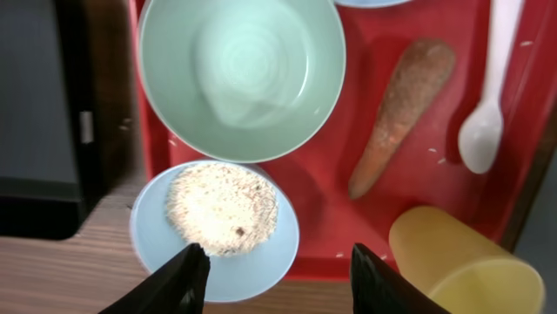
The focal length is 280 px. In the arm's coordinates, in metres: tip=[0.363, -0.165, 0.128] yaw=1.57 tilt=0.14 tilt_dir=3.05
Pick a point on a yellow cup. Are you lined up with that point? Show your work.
Yellow cup: pixel (479, 282)
Spot straight below the gripper: (275, 145)
Gap right in the picture ≈ 0.132 m
Gap up in the picture ≈ -0.069 m
Picture right, in the arm's axes = (cos(yaw), sin(yaw)) = (cos(1.57), sin(1.57)) = (0.001, 1.000)
Picture up, in the arm's axes = (-sin(yaw), cos(yaw)) = (-1.000, 0.001)
Move = gap right · picture right + gap up · picture up = 0.132 · (0.001, 1.000) + (-0.069) · (-1.000, 0.001) = (0.069, 0.132) m
Target = tip + move = (0.363, -0.165) + (0.069, 0.132) = (0.432, -0.033) m
Distance to move = √(0.069² + 0.132²) = 0.149 m
Lined up (within 0.02 m)? 0.149 ≥ 0.02, so no
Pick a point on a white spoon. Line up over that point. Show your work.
White spoon: pixel (480, 132)
Spot straight below the gripper: (275, 145)
Gap right in the picture ≈ 0.157 m
Gap up in the picture ≈ 0.016 m
Picture right, in the arm's axes = (cos(yaw), sin(yaw)) = (cos(1.57), sin(1.57)) = (0.001, 1.000)
Picture up, in the arm's axes = (-sin(yaw), cos(yaw)) = (-1.000, 0.001)
Move = gap right · picture right + gap up · picture up = 0.157 · (0.001, 1.000) + 0.016 · (-1.000, 0.001) = (-0.016, 0.157) m
Target = tip + move = (0.363, -0.165) + (-0.016, 0.157) = (0.347, -0.008) m
Distance to move = √((-0.016)² + 0.157²) = 0.158 m
Lined up already (within 0.02 m)? 0.158 ≥ 0.02, so no
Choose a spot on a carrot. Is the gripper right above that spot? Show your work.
Carrot: pixel (420, 75)
Spot straight below the gripper: (275, 145)
Gap right in the picture ≈ 0.091 m
Gap up in the picture ≈ 0.057 m
Picture right, in the arm's axes = (cos(yaw), sin(yaw)) = (cos(1.57), sin(1.57)) = (0.001, 1.000)
Picture up, in the arm's axes = (-sin(yaw), cos(yaw)) = (-1.000, 0.001)
Move = gap right · picture right + gap up · picture up = 0.091 · (0.001, 1.000) + 0.057 · (-1.000, 0.001) = (-0.057, 0.091) m
Target = tip + move = (0.363, -0.165) + (-0.057, 0.091) = (0.306, -0.074) m
Distance to move = √((-0.057)² + 0.091²) = 0.107 m
Lined up (within 0.02 m)? 0.107 ≥ 0.02, so no
